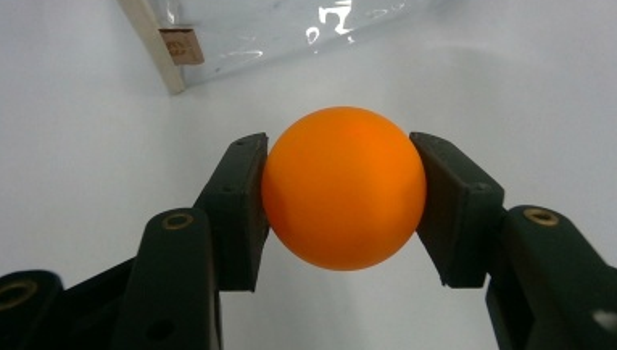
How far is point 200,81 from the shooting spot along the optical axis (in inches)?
9.29

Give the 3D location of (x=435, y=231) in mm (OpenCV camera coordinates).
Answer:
(32, 14, 88)

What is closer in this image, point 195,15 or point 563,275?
point 563,275

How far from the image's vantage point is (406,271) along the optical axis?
0.214 metres

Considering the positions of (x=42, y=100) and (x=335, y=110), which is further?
(x=42, y=100)

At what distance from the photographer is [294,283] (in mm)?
215

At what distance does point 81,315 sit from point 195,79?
0.646 feet

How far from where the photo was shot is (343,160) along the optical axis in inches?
3.31

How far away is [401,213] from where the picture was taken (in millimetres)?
85

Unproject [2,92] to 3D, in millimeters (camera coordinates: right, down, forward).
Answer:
(-210, -56, 240)

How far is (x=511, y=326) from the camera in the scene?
0.221 feet

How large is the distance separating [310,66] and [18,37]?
207mm

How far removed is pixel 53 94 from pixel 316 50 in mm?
181

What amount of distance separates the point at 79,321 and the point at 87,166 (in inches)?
7.84

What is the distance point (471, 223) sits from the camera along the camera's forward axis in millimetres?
76

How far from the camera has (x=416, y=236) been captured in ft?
0.714

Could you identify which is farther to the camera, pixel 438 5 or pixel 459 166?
pixel 438 5

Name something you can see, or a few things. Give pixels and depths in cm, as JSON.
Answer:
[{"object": "orange ball", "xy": [343, 187], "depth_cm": 8.3}]
